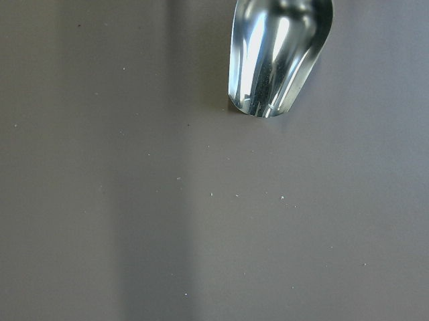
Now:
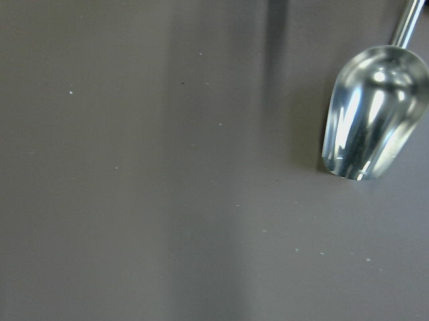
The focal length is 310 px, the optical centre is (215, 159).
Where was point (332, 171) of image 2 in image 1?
[242, 110]
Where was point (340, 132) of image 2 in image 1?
[245, 68]
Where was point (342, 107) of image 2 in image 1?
[245, 38]
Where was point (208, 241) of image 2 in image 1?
[122, 193]
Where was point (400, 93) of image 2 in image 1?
[304, 18]
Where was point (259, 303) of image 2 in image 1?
[178, 251]
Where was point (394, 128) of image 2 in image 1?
[300, 58]
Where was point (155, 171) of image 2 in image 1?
[59, 125]
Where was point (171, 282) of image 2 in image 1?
[88, 239]
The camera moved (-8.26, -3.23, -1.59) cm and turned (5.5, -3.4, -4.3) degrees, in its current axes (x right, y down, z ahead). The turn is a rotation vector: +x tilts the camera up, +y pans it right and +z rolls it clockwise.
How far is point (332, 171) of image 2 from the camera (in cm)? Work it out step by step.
In image 1: (242, 110)
Lens distortion: small
Without the rotation = (242, 110) rotated by (-5.5, 3.4, 4.3) degrees = (263, 143)
Shift in x = 263 − 332 = -69 px
Pixels from centre = 263 − 215 = 48 px
Depth = (focal length × move right − pixels from centre × move ahead) / shift = (310 × (-8.26) − 48 × (-1.59)) / (-69) = (-2560.6 − (-76.32)) / (-69) = -2484.28 / (-69) = 36.0 cm
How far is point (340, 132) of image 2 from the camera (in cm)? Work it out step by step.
In image 1: (245, 68)
Lens distortion: small
Without the rotation = (245, 68) rotated by (-5.5, 3.4, 4.3) degrees = (268, 102)
Shift in x = 268 − 340 = -72 px
Pixels from centre = 268 − 215 = 53 px
Depth = (focal length × move right − pixels from centre × move ahead) / shift = (310 × (-8.26) − 53 × (-1.59)) / (-72) = (-2560.6 − (-84.27)) / (-72) = -2476.33 / (-72) = 34.4 cm
